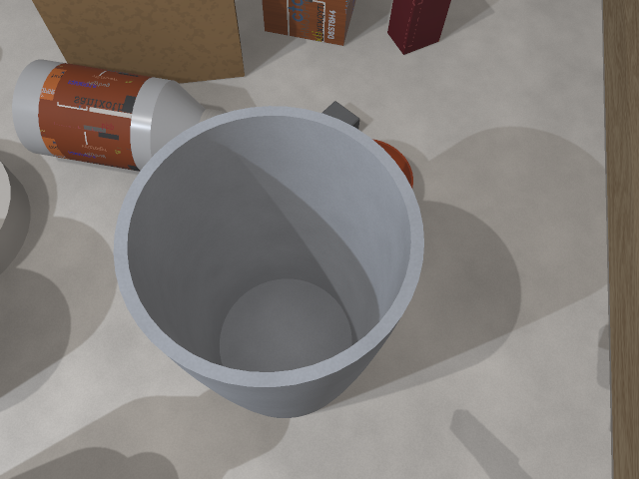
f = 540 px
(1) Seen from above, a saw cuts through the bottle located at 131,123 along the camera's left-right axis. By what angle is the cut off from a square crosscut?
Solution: 82 degrees
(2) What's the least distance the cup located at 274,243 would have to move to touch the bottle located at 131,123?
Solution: 0.065 m
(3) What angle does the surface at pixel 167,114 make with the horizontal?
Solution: 36 degrees
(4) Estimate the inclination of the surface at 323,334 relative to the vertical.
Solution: 90 degrees
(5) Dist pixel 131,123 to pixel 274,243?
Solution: 0.105 m
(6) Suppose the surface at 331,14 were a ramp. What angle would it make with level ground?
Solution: 90 degrees
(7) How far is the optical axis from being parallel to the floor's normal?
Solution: 25 degrees
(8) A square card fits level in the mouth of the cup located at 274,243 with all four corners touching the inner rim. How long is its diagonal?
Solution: 0.086 m
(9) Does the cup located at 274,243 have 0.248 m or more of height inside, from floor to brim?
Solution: No
